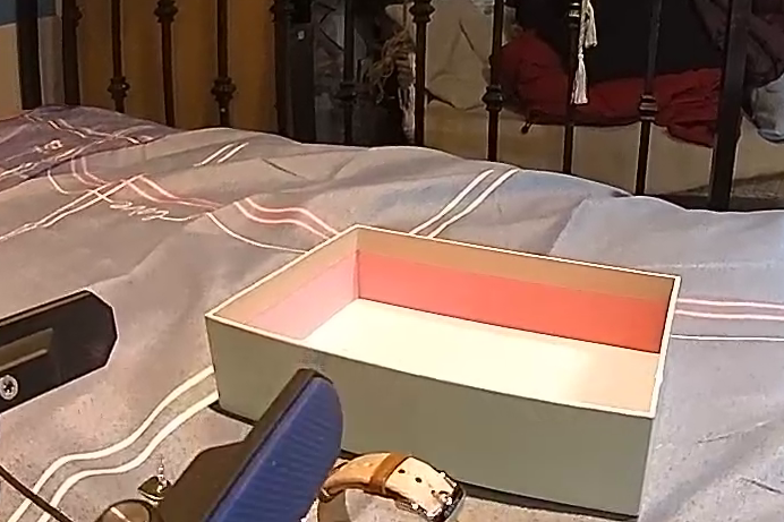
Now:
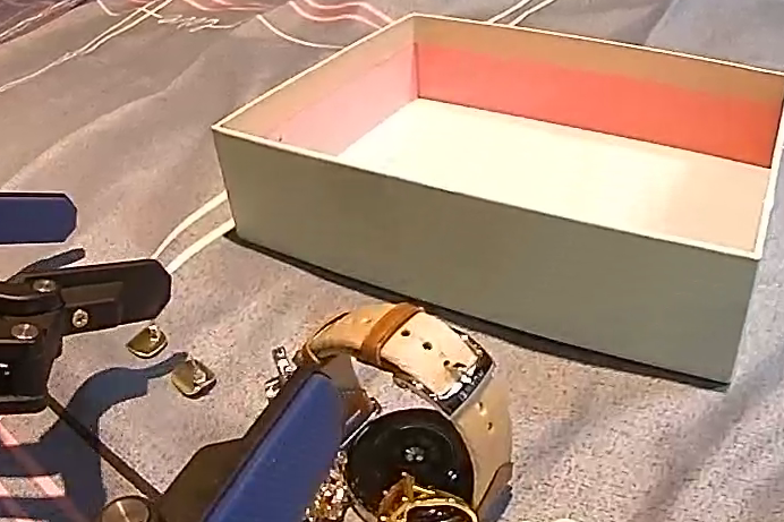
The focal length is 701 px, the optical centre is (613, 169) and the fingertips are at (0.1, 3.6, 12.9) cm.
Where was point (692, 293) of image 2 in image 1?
[603, 450]
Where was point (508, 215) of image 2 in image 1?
[448, 390]
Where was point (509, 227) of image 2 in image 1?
[450, 399]
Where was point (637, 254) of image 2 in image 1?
[556, 418]
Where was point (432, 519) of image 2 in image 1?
out of view
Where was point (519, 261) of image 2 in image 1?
[461, 426]
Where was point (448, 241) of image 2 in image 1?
[407, 412]
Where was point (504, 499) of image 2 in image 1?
out of view
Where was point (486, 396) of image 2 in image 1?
[461, 517]
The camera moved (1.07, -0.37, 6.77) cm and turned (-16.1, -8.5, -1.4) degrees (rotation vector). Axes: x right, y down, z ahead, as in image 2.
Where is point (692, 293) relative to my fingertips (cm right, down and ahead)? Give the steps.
Match in image 1: (603, 450)
Lens distortion: too large to triangulate
Depth by eye ≈ 19.4 cm
Right of the camera = (x - centre x) × depth / focal length = (692 - 613) × 19.4 / 701 = 2.2 cm
Down from the camera = (y - centre y) × depth / focal length = (293 - 169) × 19.4 / 701 = 3.4 cm
From the fingertips = (right, down, depth) - fingertips = (2.2, 3.4, 19.4) - (0.1, 3.6, 12.9) = (2.1, -0.2, 6.5) cm
Would the fingertips close on that exact spot? no
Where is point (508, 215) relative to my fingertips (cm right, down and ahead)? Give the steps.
Match in image 1: (448, 390)
Lens distortion: too large to triangulate
Depth by eye ≈ 20.0 cm
Right of the camera = (x - centre x) × depth / focal length = (508 - 613) × 20.0 / 701 = -3.0 cm
Down from the camera = (y - centre y) × depth / focal length = (215 - 169) × 20.0 / 701 = 1.3 cm
From the fingertips = (right, down, depth) - fingertips = (-3.0, 1.3, 20.0) - (0.1, 3.6, 12.9) = (-3.1, -2.3, 7.1) cm
Would the fingertips close on that exact spot? no
